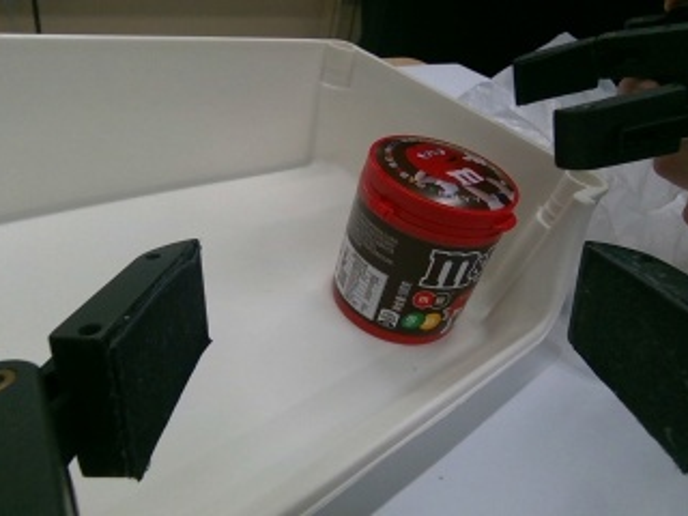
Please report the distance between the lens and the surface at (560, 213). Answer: about 8.0 in
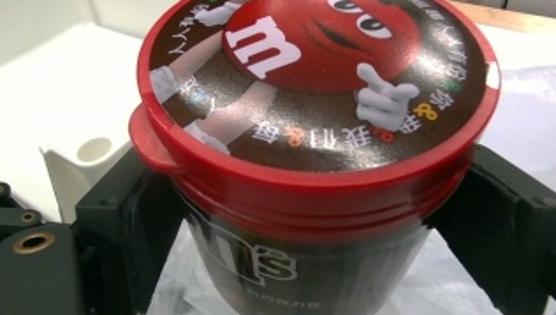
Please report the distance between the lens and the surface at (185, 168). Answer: about 2.5 in
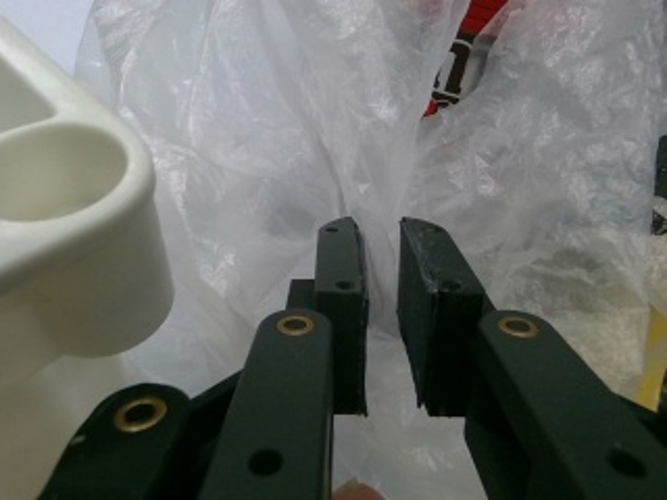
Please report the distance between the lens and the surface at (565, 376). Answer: about 2.4 in
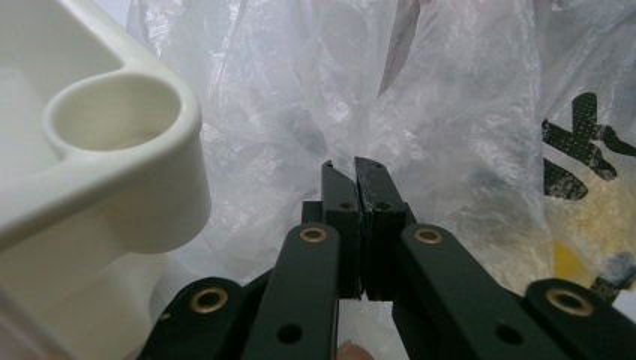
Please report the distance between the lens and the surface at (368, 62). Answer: about 5.2 in
